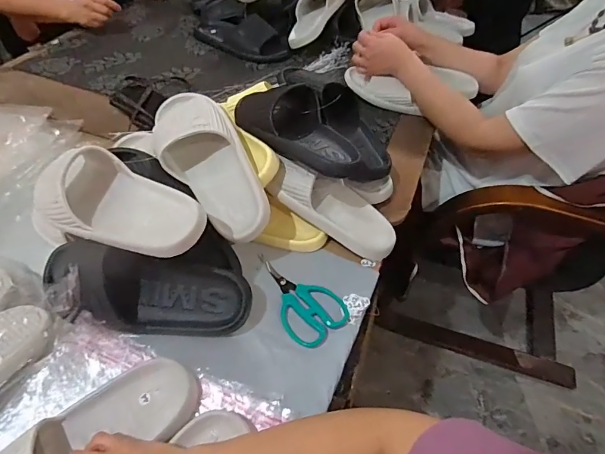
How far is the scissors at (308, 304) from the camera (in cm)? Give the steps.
Edge pixels: (260, 261), (345, 304)
Actual size across the view ≈ 13.1 cm
Apparent size = √((345 − 260)² + (304 − 261)²) = 95 px
Focal length ≈ 390 px
Distance from the camera = focal length × actual size ÷ apparent size = 390 × 13.1 ÷ 95 = 53.8 cm
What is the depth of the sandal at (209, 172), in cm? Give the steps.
Edge pixels: (165, 101), (261, 232)
Actual size across the view ≈ 23.1 cm
Apparent size = √((261 − 165)² + (232 − 101)²) = 162 px
Distance from the camera = focal length × actual size ÷ apparent size = 390 × 23.1 ÷ 162 = 55.6 cm
